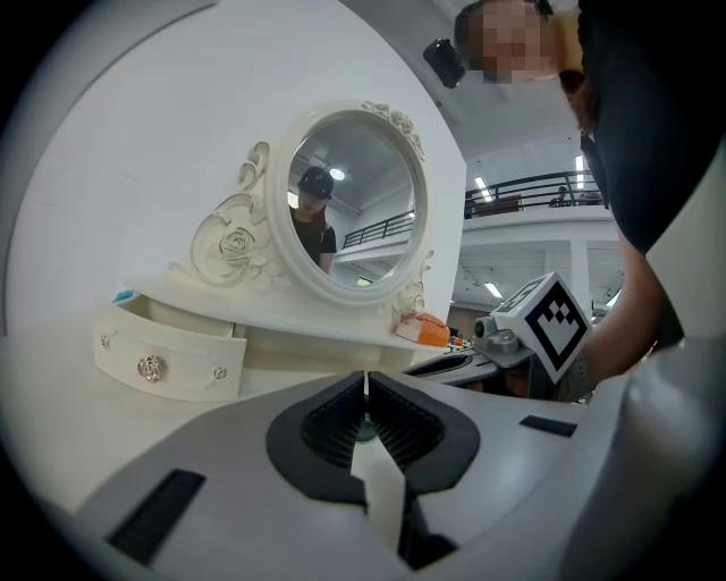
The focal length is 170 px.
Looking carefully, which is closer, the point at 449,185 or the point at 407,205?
the point at 407,205

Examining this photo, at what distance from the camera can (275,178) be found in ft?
0.952

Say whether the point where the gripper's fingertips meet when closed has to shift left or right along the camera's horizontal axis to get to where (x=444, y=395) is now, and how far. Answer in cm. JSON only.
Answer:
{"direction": "right", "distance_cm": 2.8}

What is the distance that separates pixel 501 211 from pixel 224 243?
3806 mm

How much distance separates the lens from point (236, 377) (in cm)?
14.9

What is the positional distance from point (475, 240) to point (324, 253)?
3.163 metres

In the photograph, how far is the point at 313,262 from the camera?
35.9 centimetres

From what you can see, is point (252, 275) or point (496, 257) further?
point (496, 257)

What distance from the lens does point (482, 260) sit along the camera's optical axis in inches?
131.58

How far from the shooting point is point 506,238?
2.207 metres

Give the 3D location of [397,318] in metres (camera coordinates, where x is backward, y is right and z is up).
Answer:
(-0.533, 0.102, -0.090)

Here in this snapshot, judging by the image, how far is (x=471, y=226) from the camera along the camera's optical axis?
269.5 cm

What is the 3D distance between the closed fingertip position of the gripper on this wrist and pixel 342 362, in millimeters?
324

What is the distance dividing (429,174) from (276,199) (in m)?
0.581

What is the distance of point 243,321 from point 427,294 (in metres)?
0.578

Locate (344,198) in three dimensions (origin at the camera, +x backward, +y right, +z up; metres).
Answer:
(-0.454, -0.060, 0.264)

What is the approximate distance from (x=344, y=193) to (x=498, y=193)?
12.277 feet

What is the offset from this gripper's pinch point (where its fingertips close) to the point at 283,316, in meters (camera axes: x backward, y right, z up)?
(-0.230, -0.182, -0.002)

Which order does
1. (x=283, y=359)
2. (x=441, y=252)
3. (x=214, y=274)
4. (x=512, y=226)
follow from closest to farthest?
(x=214, y=274)
(x=283, y=359)
(x=441, y=252)
(x=512, y=226)

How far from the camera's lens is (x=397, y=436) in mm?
74

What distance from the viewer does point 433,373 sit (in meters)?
0.136

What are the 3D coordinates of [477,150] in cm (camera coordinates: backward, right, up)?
(-309.4, 277.5, 348.0)

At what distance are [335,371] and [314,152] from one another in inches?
21.06

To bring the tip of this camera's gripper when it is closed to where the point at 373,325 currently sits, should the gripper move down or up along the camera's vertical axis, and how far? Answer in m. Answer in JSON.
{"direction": "down", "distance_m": 0.048}

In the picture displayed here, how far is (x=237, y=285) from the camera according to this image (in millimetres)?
283

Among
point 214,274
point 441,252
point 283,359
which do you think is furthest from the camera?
point 441,252
